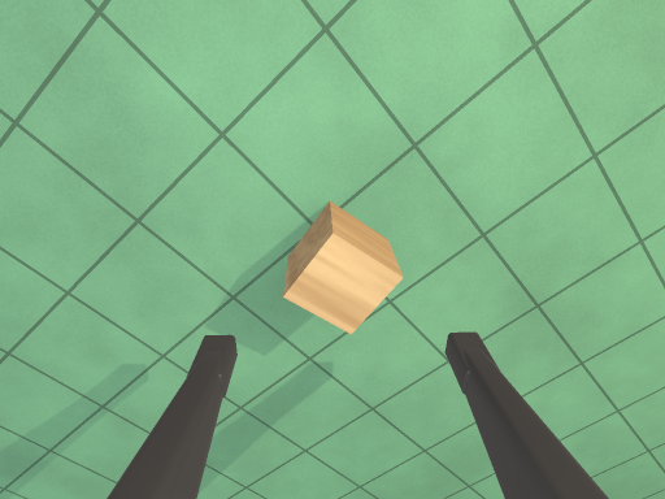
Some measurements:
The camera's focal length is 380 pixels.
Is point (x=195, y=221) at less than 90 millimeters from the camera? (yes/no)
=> No.
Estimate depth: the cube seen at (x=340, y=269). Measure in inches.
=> 4.5 inches, roughly.
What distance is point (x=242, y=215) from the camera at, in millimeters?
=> About 134 millimeters from the camera.
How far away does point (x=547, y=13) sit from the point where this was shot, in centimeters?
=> Its depth is about 11.0 centimeters.
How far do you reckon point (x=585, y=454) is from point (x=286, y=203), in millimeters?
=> Close to 214 millimeters.
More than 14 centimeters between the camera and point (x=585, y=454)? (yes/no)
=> Yes.
